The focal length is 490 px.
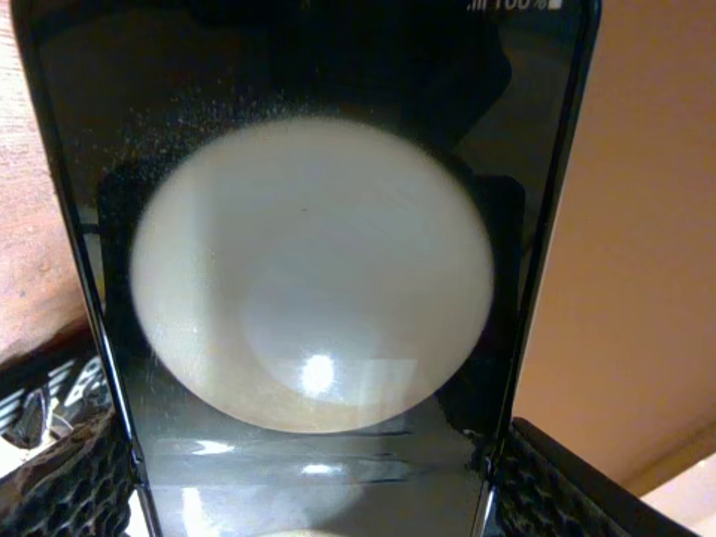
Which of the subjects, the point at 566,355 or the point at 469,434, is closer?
the point at 469,434

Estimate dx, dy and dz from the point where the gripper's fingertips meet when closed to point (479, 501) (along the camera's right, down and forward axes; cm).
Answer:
(3.2, 1.3, 0.4)

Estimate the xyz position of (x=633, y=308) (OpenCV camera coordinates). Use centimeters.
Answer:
(46.8, 6.8, 85.8)

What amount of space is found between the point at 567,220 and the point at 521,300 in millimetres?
838

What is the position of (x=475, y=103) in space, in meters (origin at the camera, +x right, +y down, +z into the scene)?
(0.016, -0.023, 0.068)

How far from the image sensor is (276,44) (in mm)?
63

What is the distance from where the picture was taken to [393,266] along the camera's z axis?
7.5 cm

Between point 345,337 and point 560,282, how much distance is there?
871 mm

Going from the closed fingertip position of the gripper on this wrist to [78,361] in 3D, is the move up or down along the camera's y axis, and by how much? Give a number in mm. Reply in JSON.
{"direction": "down", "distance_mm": 44}

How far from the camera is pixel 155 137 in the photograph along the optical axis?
6.6 centimetres

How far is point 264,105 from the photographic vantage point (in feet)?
0.21

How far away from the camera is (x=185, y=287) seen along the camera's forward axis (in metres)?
0.07

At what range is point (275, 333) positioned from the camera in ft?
0.26

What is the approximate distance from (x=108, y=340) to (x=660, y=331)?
0.96 meters

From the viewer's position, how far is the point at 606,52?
2.562 feet

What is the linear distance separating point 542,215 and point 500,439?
44mm

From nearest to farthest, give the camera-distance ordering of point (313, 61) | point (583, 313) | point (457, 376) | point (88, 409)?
point (313, 61) < point (457, 376) < point (88, 409) < point (583, 313)

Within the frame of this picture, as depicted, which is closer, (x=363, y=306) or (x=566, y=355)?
(x=363, y=306)

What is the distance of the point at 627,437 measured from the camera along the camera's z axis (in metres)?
0.92

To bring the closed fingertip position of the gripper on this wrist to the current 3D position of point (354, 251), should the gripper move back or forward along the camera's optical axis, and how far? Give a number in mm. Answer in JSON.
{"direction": "back", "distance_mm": 21}

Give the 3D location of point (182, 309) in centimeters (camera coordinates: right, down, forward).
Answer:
(-2.8, 0.7, 7.5)

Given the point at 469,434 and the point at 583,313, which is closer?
the point at 469,434

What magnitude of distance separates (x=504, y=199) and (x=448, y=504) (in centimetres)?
6.3

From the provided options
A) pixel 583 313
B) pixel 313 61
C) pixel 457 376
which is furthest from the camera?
pixel 583 313

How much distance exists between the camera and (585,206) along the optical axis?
0.84 meters

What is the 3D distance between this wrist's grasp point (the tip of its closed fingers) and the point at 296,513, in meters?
0.02
